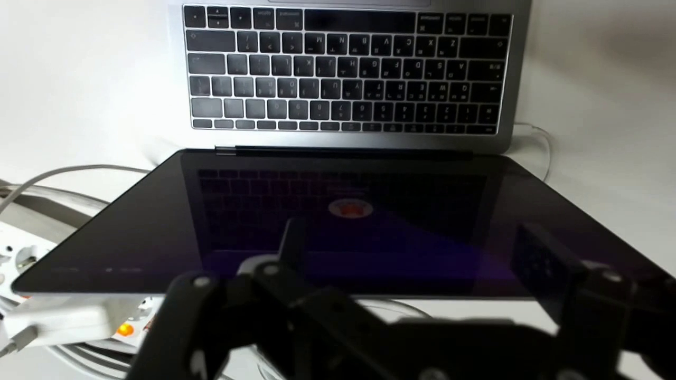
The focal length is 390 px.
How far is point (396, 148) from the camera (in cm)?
35.9
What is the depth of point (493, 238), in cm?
21.5
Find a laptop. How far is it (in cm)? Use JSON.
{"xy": [381, 74], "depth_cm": 34.1}
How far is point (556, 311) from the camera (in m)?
0.128
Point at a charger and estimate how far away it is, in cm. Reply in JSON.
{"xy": [55, 320], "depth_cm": 27.0}
